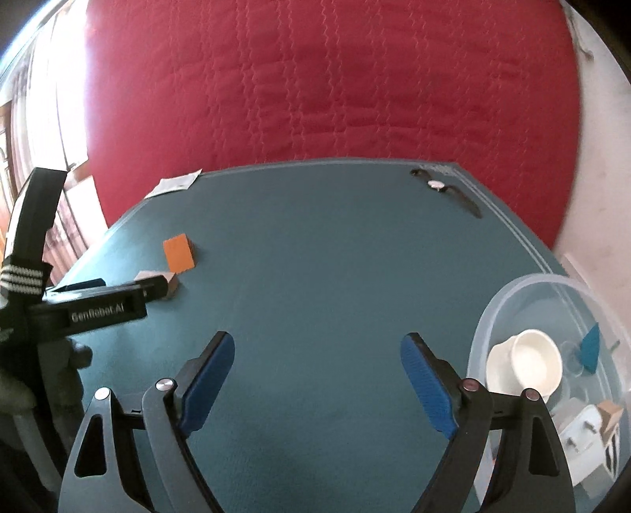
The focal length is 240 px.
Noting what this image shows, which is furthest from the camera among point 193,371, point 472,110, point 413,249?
point 472,110

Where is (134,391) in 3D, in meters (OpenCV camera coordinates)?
(-0.140, 0.096, 0.130)

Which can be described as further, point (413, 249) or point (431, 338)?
point (413, 249)

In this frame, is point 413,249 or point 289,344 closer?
point 289,344

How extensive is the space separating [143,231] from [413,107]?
60.2 centimetres

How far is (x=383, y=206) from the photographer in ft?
1.028

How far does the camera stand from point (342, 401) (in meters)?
0.129

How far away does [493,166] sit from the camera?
0.459 m

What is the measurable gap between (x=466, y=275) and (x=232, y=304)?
21.6 centimetres

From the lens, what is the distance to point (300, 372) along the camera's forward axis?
0.146 m

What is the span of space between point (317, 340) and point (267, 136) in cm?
51.1

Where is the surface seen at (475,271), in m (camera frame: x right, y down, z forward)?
(0.157, 0.004, 0.202)

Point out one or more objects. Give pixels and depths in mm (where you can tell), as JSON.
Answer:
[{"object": "wristwatch", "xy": [444, 187], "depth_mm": 336}, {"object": "clear plastic tub", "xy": [508, 300]}, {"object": "orange box", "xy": [180, 253], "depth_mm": 240}, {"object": "red quilted bed cover", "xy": [335, 87], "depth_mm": 422}, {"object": "white bowl", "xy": [531, 362]}, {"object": "brown block", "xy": [170, 282]}]

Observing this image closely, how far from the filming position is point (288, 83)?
426 mm

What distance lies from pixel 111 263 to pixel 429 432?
429 millimetres

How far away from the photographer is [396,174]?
411 millimetres

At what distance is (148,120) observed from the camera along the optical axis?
47.2 cm

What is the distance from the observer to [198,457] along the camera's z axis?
0.099 meters
